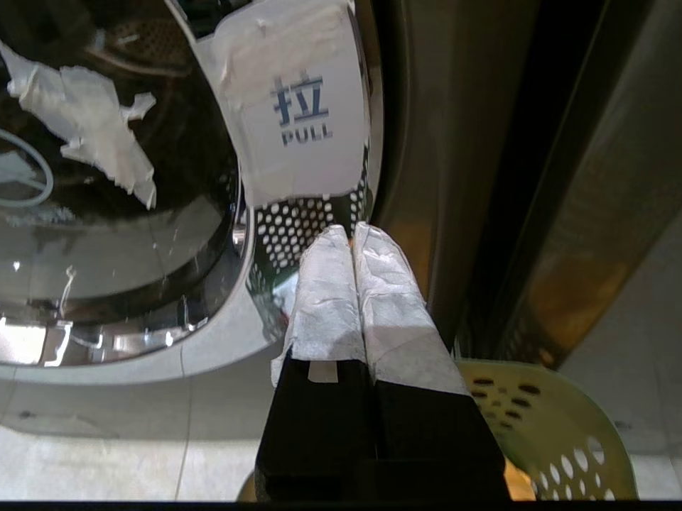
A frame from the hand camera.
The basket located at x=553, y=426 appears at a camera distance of 41.8 cm.
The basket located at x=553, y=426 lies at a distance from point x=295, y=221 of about 32.7 cm.
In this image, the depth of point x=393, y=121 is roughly 20.3 cm.
